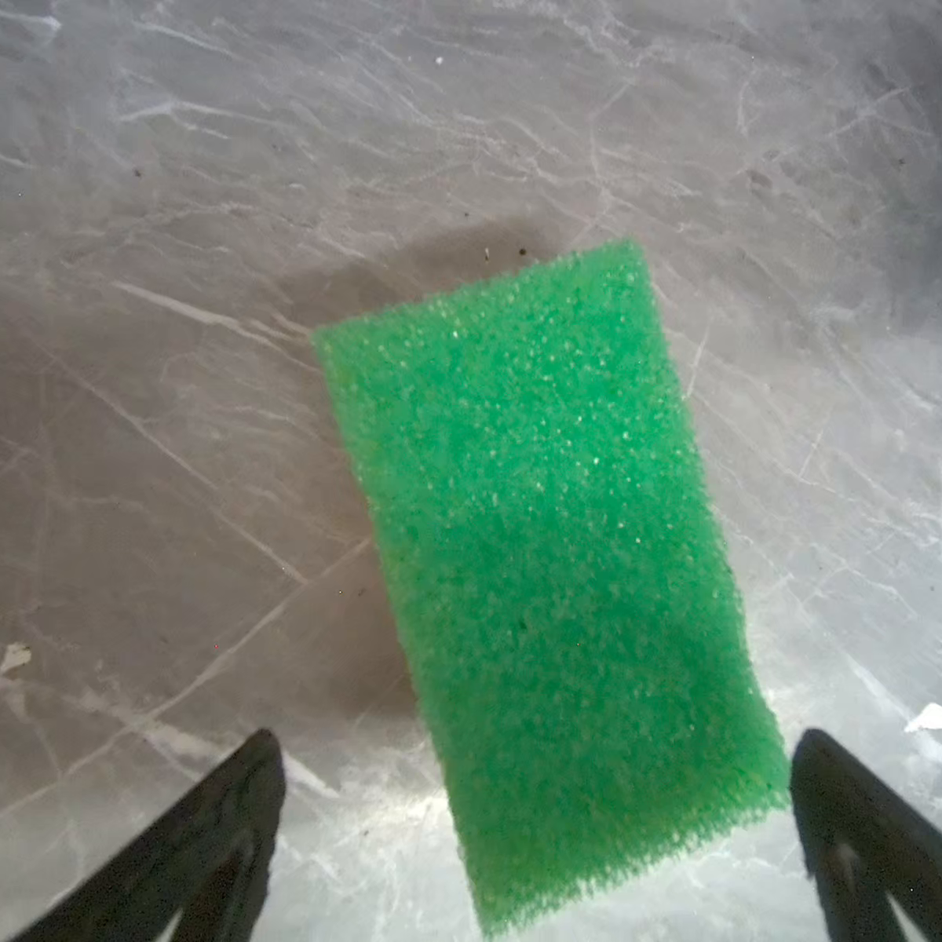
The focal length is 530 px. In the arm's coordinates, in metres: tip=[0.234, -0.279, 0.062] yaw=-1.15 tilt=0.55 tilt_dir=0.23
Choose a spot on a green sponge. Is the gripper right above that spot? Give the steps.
Green sponge: pixel (509, 407)
Spot straight below the gripper: (530, 744)
Error right in the picture ~ -0.005 m
Error up in the picture ~ 0.062 m
Picture right, in the arm's axes = (cos(yaw), sin(yaw)) = (cos(-1.15), sin(-1.15)) = (0.408, -0.913)
Picture up, in the arm's axes = (-sin(yaw), cos(yaw)) = (0.913, 0.408)
Move = error right * picture right + error up * picture up = -0.005 * (0.408, -0.913) + 0.062 * (0.913, 0.408) = (0.055, 0.030) m
Target = tip + move = (0.234, -0.279) + (0.055, 0.030) = (0.289, -0.249) m
Distance to move = sqrt(0.055**2 + 0.030**2) = 0.063 m
Lined up (within 0.02 m)? 0.063 >= 0.02, so no
